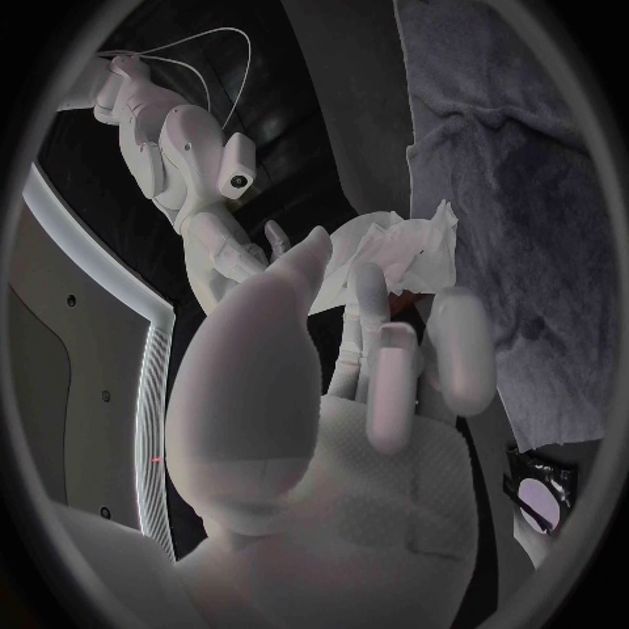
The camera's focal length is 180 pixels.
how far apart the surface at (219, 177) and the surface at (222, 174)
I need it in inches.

Just about 0.2 in.

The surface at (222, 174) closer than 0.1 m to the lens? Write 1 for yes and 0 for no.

0

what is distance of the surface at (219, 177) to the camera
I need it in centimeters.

Close to 15.4 cm.

